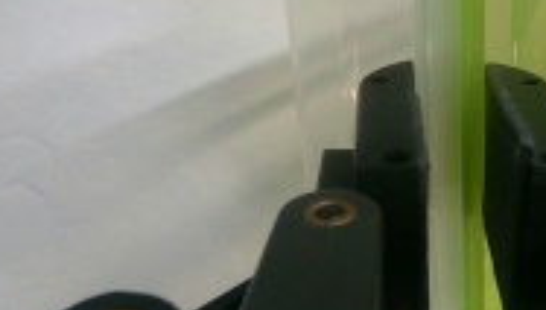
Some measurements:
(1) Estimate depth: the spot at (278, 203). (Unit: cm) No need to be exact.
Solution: 17 cm
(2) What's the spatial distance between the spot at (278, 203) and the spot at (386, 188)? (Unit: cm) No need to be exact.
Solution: 9 cm
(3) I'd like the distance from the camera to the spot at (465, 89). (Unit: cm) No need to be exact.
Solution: 10 cm
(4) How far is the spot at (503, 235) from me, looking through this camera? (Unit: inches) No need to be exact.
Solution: 3 in
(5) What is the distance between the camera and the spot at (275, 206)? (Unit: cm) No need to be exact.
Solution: 17 cm
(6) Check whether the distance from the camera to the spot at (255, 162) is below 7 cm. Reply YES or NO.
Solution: NO
